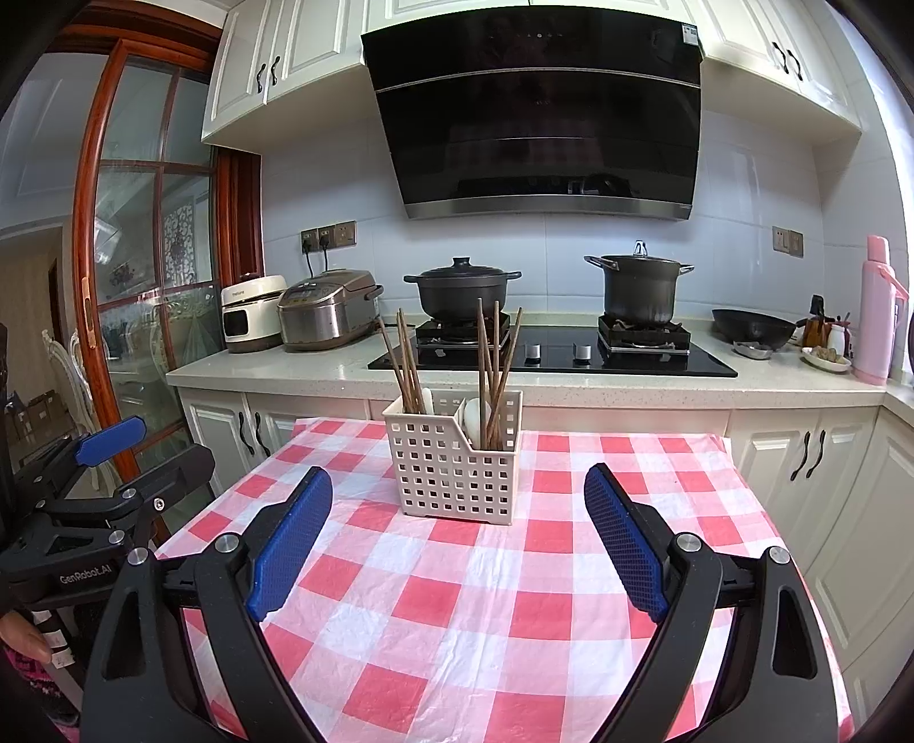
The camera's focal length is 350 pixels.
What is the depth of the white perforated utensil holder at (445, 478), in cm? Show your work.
Physical size ~ 14.5 cm
Edges: (390, 450), (518, 458)
Size in the image = sqrt((518 - 390)**2 + (458 - 450)**2) = 128 px
Depth = focal length * physical size / size in the image = 350 * 14.5 / 128 = 39.6 cm
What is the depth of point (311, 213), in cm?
120.2
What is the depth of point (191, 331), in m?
1.249
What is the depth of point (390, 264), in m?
1.203
